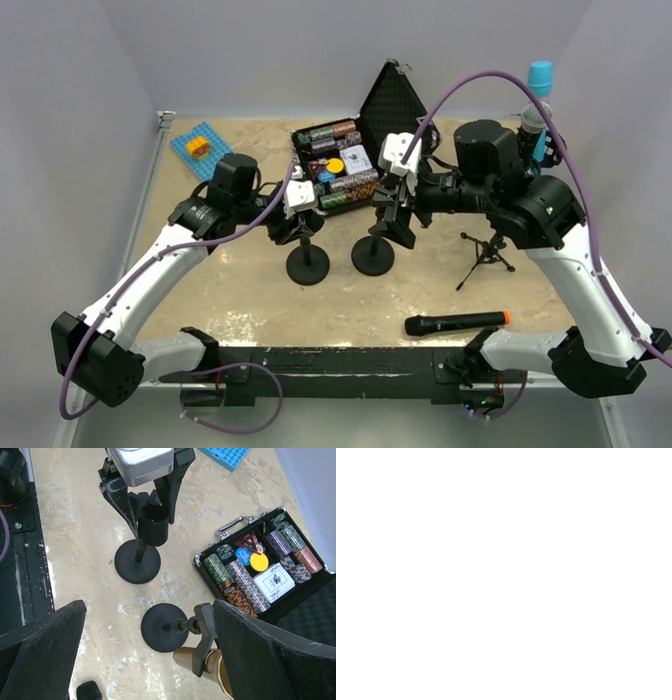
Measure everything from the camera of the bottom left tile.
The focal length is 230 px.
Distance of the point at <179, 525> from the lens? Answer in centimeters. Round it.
60 centimeters
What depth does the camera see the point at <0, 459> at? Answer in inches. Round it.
15 inches
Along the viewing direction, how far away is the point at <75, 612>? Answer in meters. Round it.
0.12 meters
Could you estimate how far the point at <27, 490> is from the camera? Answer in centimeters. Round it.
51 centimeters
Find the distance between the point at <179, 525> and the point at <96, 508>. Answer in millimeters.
214 millimeters
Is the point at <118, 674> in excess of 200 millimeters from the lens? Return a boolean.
True
